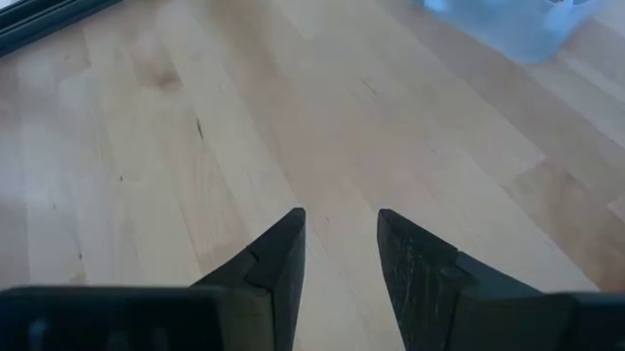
camera depth of point (564,92) (cm):
27
more remote of point (142,299) and point (390,322):
point (390,322)
proximity winner point (34,34) vs point (438,309):
point (438,309)
point (519,109) z-depth (cm):
27
depth reading for point (149,164) (cm):
31
d(point (149,164), point (390,322)) (cm):
26
